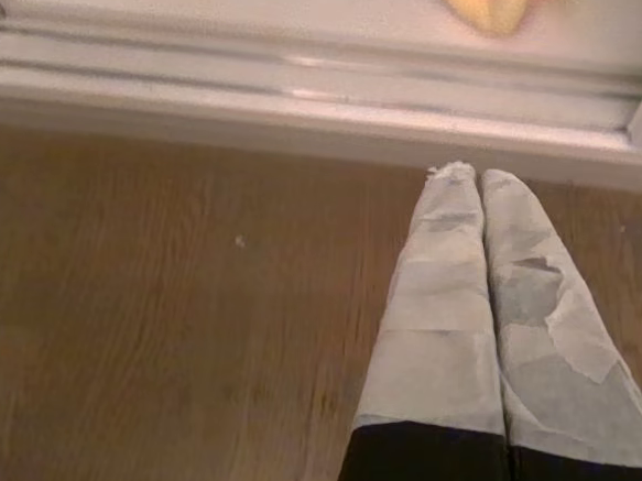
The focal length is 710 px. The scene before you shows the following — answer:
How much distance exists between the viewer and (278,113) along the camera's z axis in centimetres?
73.4

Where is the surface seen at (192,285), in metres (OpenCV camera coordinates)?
(-0.128, 0.046, 0.743)

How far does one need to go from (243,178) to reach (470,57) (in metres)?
0.276

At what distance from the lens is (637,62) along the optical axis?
2.357 feet

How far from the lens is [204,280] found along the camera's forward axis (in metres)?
0.745

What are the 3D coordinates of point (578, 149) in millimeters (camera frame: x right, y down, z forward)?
(266, -94, 703)

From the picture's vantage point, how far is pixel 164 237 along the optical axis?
0.764 metres

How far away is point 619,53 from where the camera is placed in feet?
2.376

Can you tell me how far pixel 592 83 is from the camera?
0.719 meters

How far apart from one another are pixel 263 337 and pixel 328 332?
0.064m

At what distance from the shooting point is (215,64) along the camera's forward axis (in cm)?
75.4

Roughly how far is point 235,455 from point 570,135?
0.455m

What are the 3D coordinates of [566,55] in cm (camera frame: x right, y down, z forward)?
(26.2, -19.8, 72.7)

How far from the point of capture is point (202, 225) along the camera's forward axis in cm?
76.7

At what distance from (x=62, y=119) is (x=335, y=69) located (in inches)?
11.90

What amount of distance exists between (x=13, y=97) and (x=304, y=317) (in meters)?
0.383

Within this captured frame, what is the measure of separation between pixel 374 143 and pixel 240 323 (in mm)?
232

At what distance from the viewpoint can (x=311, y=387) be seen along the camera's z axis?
0.697 m
